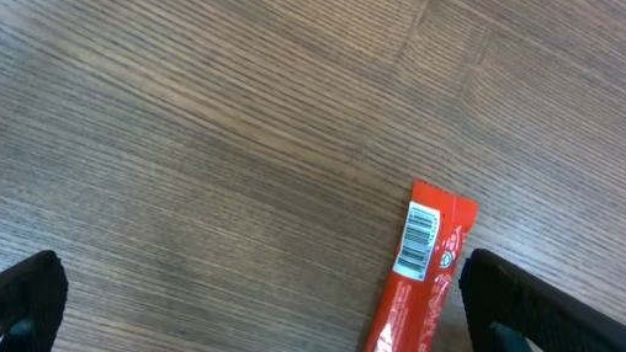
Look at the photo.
> How far ahead of the fingertips, along the gripper's axis, is the red stick pack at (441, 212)?
0.078 meters
> How much do the fingers need to go left or right to get in line with the red stick pack?
0.081 meters right
